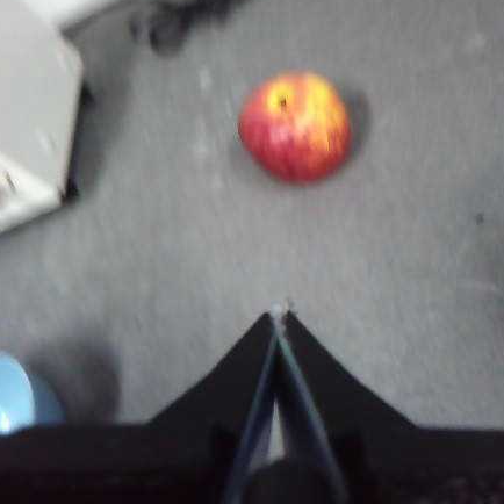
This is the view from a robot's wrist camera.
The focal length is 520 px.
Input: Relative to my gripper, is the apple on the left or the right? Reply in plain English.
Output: The apple? right.
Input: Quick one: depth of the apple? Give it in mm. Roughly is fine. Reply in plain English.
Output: 351 mm, roughly.
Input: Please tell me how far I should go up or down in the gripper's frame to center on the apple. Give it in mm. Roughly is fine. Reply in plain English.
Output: Target offset 6 mm up.
